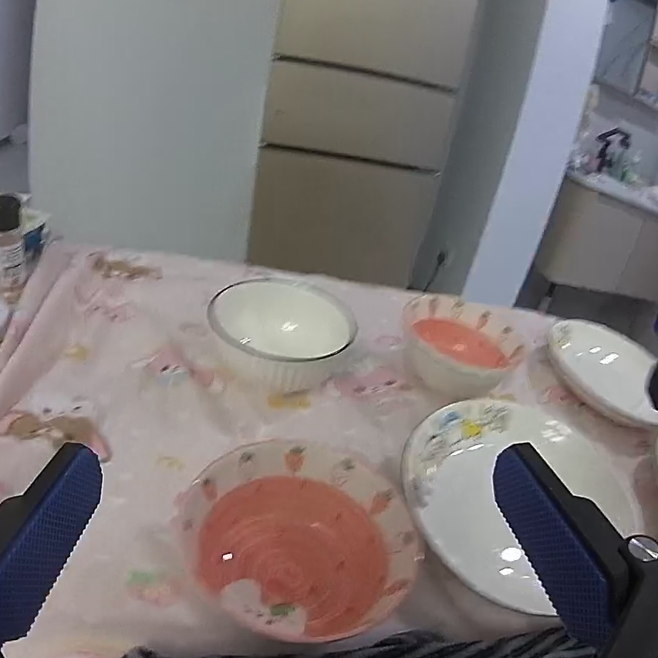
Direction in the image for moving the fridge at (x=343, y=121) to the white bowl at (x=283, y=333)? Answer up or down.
Down

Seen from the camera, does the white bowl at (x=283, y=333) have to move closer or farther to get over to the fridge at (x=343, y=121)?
Farther

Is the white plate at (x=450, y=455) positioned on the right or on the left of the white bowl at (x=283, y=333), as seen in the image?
Right

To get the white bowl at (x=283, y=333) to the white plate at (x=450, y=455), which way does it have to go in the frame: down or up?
Down

